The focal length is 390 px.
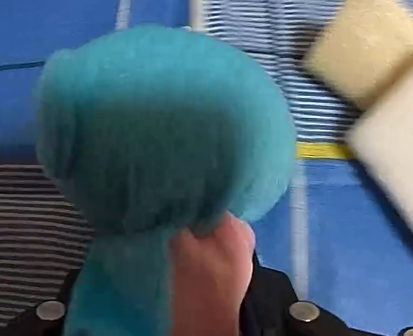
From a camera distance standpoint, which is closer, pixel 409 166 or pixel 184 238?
pixel 184 238

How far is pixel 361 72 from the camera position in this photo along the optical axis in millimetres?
132

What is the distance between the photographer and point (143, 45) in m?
0.084

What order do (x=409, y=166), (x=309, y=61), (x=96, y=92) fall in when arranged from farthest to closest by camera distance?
(x=309, y=61)
(x=409, y=166)
(x=96, y=92)

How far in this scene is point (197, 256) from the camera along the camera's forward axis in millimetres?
84

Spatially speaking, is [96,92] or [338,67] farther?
[338,67]

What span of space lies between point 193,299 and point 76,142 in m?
0.043

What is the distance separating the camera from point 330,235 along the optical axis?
0.438 ft

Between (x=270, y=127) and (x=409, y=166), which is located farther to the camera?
(x=409, y=166)

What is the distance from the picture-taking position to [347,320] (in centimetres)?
12.3

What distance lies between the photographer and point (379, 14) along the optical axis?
0.400ft

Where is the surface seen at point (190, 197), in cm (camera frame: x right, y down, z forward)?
(-0.4, 0.6, 8.5)

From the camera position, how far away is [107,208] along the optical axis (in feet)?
0.276

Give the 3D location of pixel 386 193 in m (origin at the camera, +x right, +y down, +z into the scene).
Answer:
(0.067, 0.010, 0.133)

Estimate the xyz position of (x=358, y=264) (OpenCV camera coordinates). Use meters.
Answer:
(0.055, 0.035, 0.130)

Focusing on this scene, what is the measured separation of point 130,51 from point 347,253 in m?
0.101

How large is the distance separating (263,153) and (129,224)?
0.036 metres

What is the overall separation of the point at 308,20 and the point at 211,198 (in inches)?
4.60

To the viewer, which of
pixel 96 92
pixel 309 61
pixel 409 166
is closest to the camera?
pixel 96 92

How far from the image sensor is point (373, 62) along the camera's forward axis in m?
0.127

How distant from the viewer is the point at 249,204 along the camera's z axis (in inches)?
3.73

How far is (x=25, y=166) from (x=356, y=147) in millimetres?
128

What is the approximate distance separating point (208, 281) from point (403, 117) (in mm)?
87
